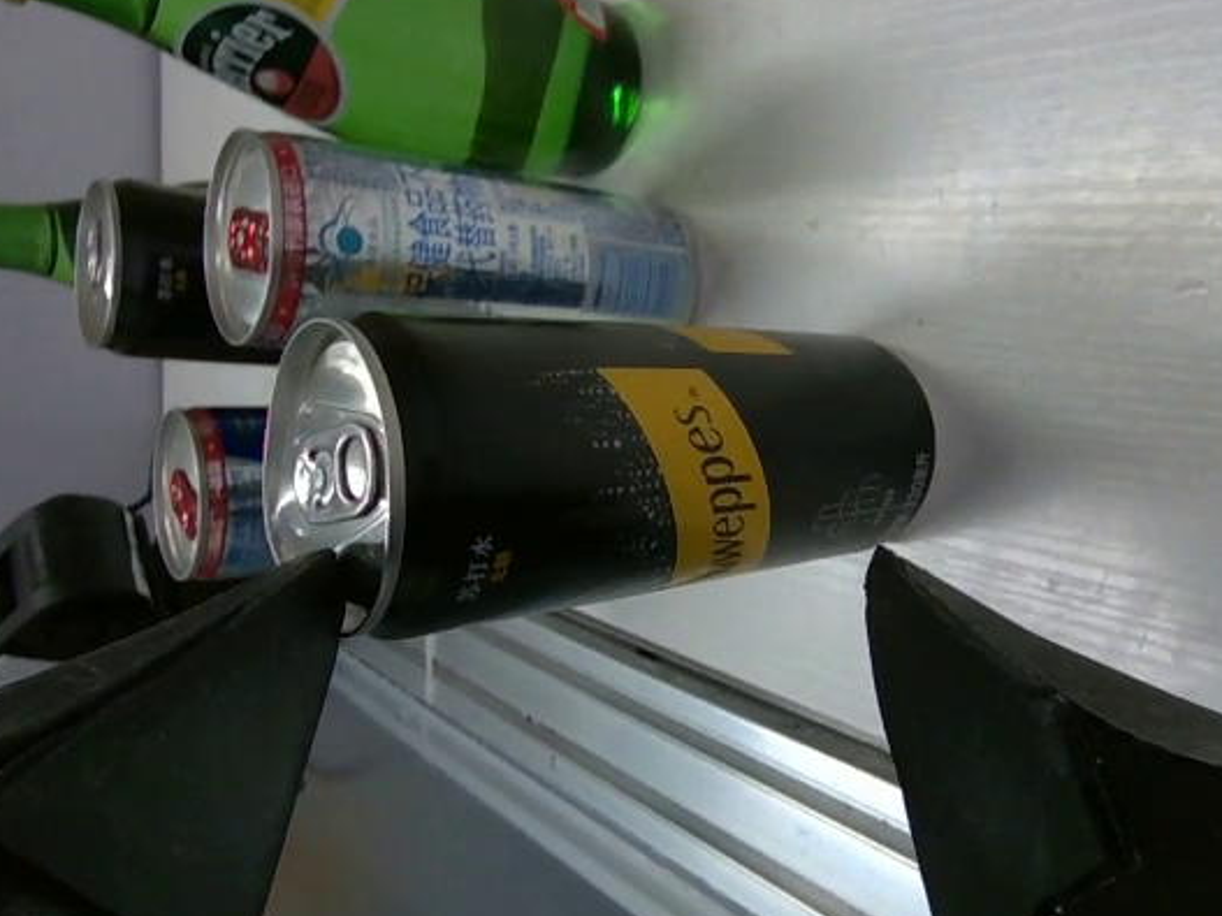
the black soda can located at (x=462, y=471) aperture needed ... 51 millimetres
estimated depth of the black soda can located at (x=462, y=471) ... 138 millimetres
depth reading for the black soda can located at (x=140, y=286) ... 268 millimetres
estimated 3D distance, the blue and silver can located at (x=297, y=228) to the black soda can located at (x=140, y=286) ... 98 millimetres
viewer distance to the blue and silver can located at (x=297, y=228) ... 202 millimetres
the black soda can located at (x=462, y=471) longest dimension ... 148 millimetres
